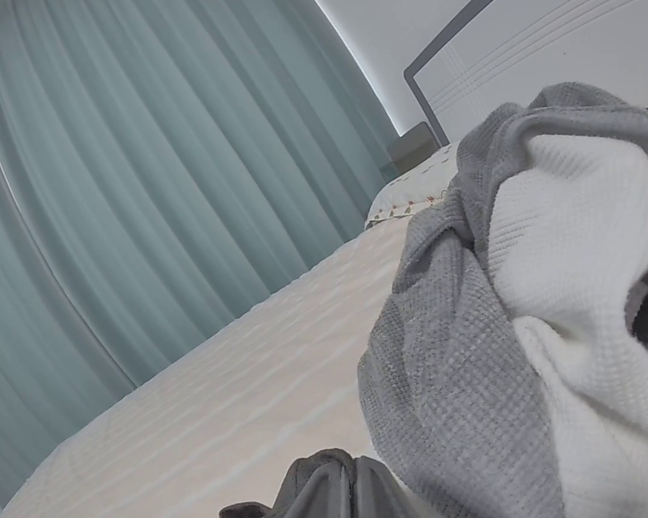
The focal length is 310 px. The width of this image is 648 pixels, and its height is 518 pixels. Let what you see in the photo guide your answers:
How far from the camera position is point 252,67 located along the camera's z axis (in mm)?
1309

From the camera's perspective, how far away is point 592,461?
0.057 metres

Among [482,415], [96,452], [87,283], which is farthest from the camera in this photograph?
[87,283]

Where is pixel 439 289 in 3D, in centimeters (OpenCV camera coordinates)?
(5.3, 1.3, 13.5)

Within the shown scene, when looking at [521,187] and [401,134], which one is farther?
[401,134]

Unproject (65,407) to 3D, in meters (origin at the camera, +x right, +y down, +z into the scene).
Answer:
(-1.326, 0.689, 1.164)

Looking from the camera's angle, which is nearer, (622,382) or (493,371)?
(622,382)

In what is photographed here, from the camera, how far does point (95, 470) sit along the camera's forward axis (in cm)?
40.5

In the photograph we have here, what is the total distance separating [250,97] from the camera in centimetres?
130.8

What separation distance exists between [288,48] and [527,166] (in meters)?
1.575

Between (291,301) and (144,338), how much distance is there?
94.4 centimetres

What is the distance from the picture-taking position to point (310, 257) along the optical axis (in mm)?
1393

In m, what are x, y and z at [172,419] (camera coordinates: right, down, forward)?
(-0.254, 0.255, 0.434)

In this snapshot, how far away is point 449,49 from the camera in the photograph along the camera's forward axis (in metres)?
0.831

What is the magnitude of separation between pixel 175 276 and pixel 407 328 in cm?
132.9

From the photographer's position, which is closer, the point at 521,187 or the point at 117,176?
the point at 521,187

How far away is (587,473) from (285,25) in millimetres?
1771

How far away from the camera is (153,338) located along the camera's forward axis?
4.156ft

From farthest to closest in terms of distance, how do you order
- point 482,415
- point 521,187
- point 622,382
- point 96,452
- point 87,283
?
point 87,283, point 96,452, point 521,187, point 482,415, point 622,382

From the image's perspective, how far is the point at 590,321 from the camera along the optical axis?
0.208 feet

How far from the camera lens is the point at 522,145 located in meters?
0.121

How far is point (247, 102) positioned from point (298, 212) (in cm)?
55.2

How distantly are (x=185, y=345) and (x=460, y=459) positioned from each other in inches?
56.25
